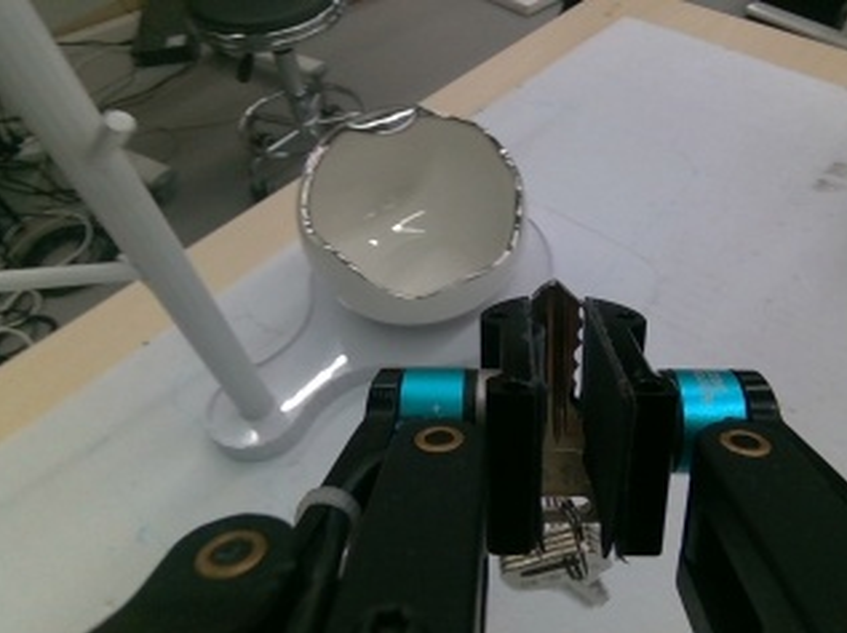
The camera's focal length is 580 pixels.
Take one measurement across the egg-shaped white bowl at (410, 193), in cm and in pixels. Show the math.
Actual size ≈ 13.0 cm
Edge pixels: (411, 108), (411, 324)
Apparent size = 324 - 108 = 216 px
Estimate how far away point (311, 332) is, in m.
0.369
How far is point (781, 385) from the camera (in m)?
0.355
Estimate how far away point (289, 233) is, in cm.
46.4
